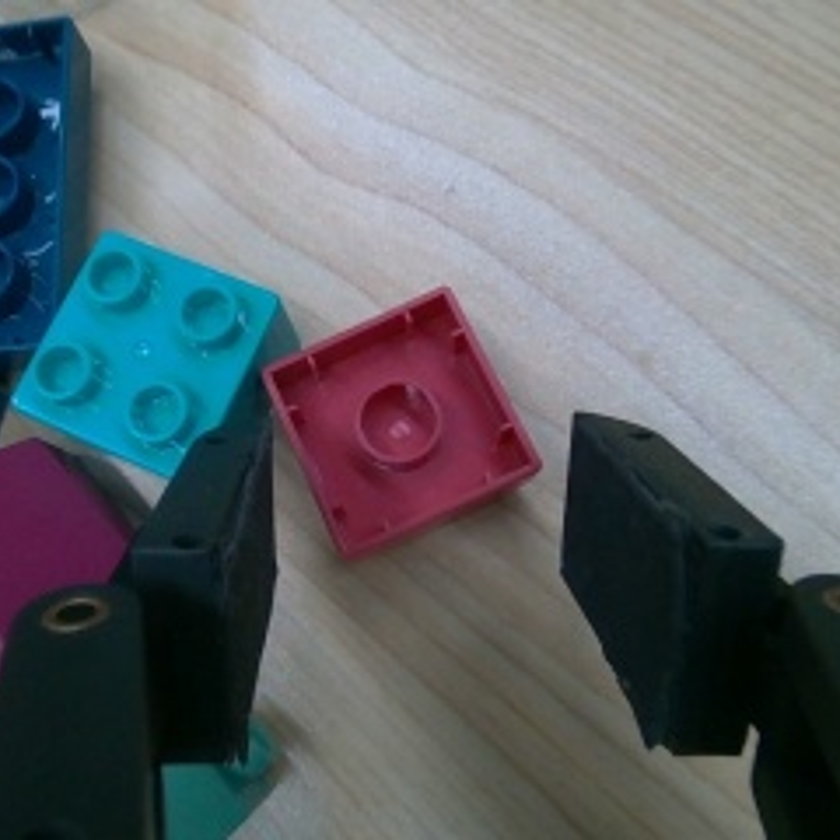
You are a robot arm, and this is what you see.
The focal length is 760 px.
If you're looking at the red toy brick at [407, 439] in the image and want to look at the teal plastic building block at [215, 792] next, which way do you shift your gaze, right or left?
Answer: Left
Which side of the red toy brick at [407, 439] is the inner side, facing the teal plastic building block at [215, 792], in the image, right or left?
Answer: Left
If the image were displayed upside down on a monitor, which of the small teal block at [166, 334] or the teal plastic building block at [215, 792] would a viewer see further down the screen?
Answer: The small teal block
